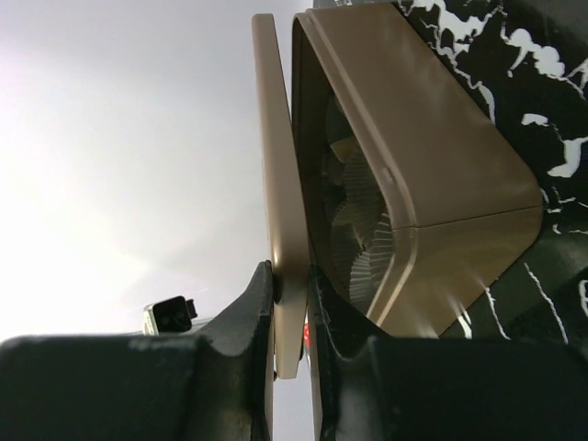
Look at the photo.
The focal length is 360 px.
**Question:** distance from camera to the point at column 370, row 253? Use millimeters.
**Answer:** Estimated at 229mm.

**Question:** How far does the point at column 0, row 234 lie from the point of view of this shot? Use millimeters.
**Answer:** It's 627mm away.

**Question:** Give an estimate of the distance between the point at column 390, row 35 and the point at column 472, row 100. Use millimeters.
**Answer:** That's roughly 64mm.

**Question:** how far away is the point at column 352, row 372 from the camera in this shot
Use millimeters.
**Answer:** I'd say 45mm.

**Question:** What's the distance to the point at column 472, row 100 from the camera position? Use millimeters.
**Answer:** That's 163mm.

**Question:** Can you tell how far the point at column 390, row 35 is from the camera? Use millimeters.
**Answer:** Looks like 195mm.

